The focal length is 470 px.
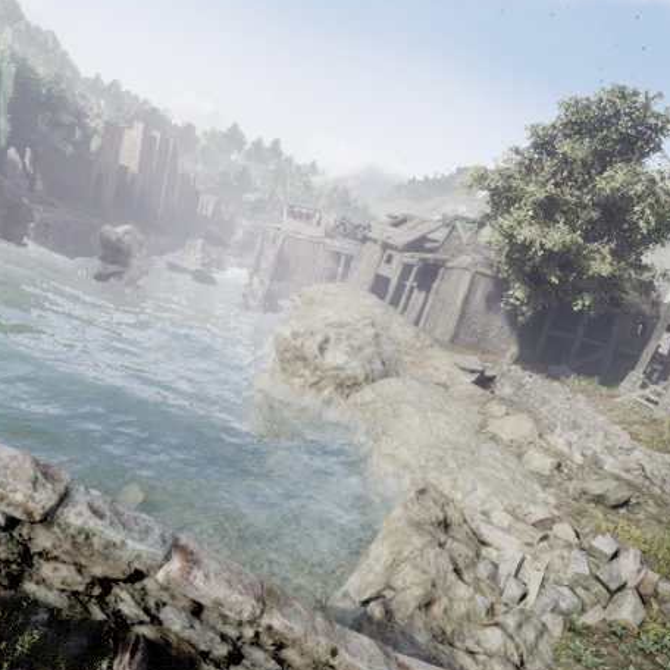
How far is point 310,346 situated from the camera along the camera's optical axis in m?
16.4

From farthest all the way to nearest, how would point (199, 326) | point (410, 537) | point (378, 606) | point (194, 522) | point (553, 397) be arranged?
1. point (199, 326)
2. point (553, 397)
3. point (194, 522)
4. point (410, 537)
5. point (378, 606)

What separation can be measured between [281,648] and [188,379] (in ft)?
52.8

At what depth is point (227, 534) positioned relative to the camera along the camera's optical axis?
904 cm

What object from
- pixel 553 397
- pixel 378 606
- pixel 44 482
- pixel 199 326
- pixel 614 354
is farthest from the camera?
pixel 614 354

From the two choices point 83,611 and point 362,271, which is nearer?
point 83,611

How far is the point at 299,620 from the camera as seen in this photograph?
3169 mm

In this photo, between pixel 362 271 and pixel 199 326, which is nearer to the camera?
pixel 199 326

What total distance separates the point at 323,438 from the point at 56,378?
8.38 m

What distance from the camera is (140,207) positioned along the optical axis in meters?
74.6

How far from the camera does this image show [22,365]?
49.9ft

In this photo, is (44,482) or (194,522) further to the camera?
(194,522)

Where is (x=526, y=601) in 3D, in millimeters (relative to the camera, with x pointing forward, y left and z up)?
(7424, -3286, -4573)

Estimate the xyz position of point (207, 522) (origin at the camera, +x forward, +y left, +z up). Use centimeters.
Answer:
(931, 256, -383)

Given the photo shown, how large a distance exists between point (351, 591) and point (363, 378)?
9374mm

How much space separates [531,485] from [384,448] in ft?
12.5

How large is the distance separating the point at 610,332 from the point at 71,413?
29.8m

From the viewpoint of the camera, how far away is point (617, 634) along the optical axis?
648 centimetres

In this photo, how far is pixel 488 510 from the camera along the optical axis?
30.9 ft

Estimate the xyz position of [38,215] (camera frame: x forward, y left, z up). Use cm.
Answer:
(4608, 2693, 1059)

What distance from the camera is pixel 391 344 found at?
20.0 m

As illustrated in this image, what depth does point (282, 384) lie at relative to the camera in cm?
1648

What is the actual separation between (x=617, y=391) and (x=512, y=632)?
19.8 metres
